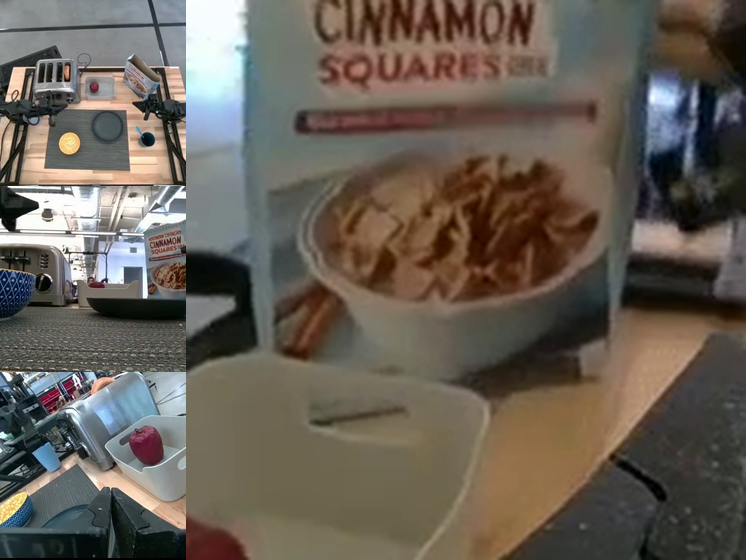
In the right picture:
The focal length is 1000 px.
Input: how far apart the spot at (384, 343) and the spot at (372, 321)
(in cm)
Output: About 1.5 centimeters.
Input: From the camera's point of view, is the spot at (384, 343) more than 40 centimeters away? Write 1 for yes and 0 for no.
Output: 1
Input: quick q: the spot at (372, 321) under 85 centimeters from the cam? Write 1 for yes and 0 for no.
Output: 1
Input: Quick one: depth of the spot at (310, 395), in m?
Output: About 0.482 meters.
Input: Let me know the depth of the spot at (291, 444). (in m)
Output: About 0.490 meters.
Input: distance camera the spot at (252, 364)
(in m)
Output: About 0.486 meters.
